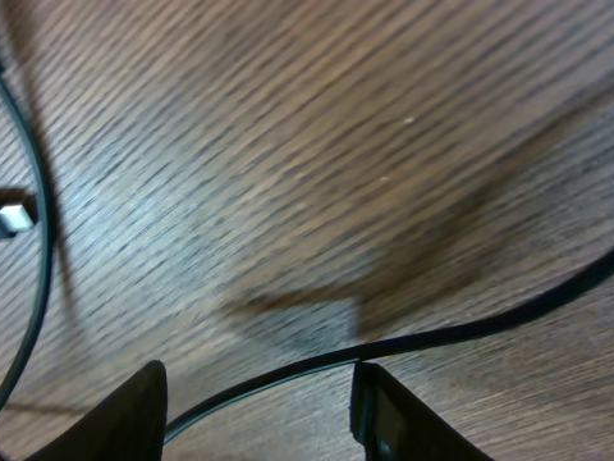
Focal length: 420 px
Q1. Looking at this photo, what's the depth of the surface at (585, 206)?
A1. 91 millimeters

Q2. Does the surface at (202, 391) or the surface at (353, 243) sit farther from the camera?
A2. The surface at (202, 391)

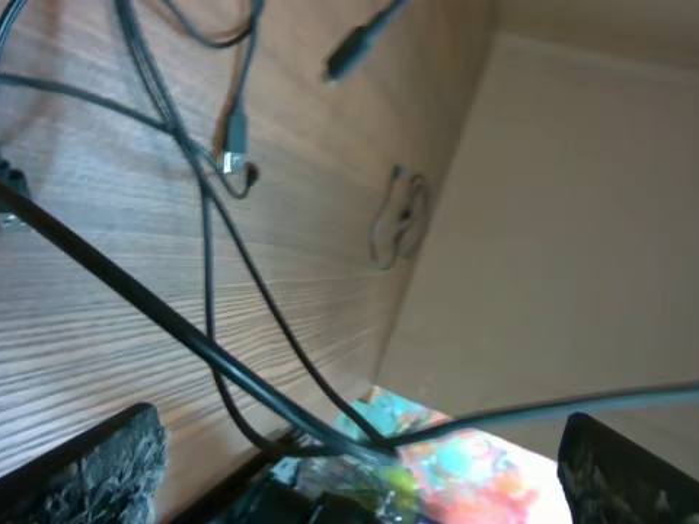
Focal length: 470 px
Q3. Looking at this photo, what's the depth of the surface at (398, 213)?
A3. 733 millimeters

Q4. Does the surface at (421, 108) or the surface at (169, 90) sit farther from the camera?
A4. The surface at (421, 108)

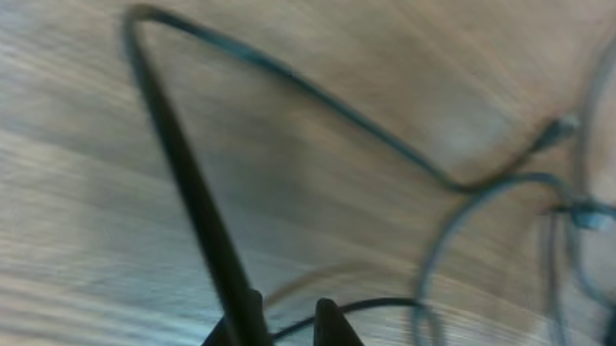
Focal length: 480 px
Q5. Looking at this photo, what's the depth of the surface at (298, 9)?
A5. 144 millimeters

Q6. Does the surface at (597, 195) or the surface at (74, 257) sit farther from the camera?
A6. The surface at (597, 195)

